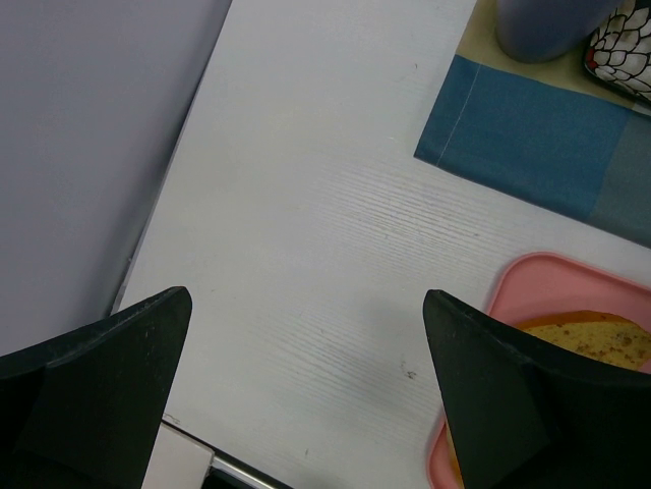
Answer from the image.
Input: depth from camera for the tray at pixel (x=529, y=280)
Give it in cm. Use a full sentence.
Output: The camera is separated from the tray at pixel (x=529, y=280) by 31.8 centimeters.
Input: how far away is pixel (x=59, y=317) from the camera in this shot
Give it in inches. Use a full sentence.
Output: Measured from the camera, pixel (x=59, y=317) is 14.7 inches away.
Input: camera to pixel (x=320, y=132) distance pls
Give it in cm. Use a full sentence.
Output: The distance between the lens and pixel (x=320, y=132) is 36.4 centimeters.
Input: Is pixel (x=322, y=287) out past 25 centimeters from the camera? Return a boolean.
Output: True
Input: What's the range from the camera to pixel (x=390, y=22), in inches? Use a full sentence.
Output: Pixel (x=390, y=22) appears at a camera distance of 14.0 inches.
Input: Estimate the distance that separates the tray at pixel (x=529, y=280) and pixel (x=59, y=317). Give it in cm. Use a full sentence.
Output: In the real scene, the tray at pixel (x=529, y=280) and pixel (x=59, y=317) are separated by 42.1 centimeters, point to point.
